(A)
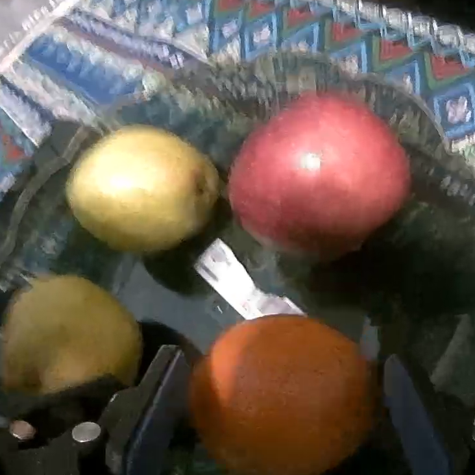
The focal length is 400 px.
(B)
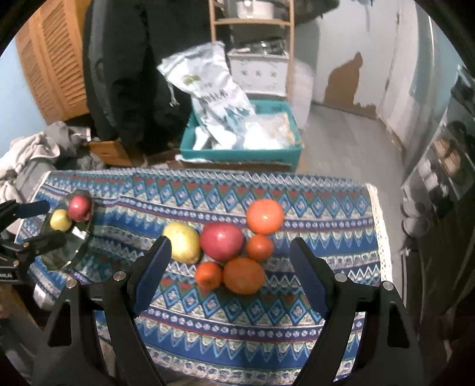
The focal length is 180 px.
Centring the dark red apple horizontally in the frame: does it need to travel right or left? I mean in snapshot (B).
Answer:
Right
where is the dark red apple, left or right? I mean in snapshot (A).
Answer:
Right
